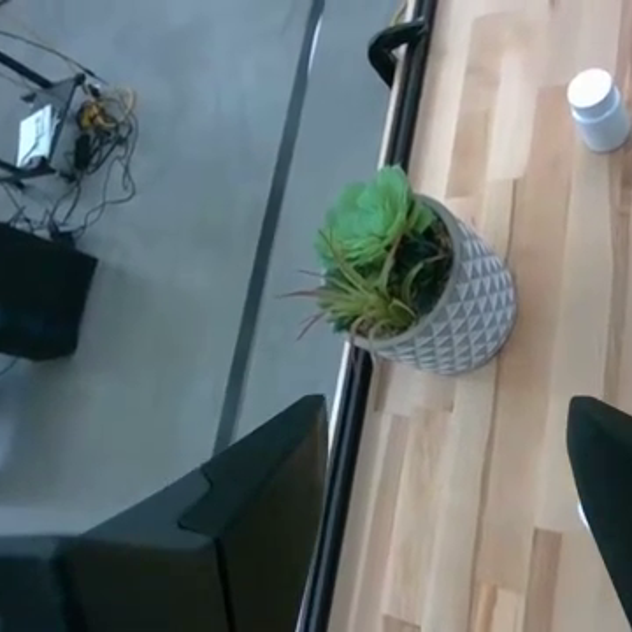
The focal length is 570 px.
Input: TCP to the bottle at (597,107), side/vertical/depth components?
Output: Right 6.0 inches, up 2.4 inches, forward 15.7 inches.
